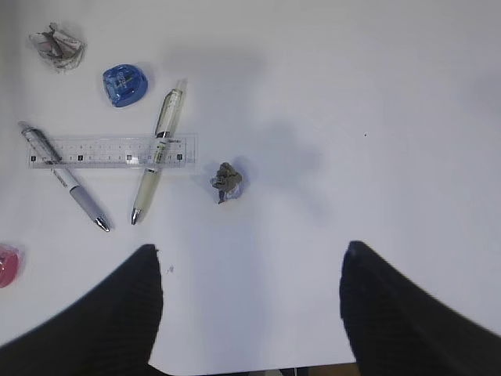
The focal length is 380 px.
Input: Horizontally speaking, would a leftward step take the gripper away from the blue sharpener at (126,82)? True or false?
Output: false
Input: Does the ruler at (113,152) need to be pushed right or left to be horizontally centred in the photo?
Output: right
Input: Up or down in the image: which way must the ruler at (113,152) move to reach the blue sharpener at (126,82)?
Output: up
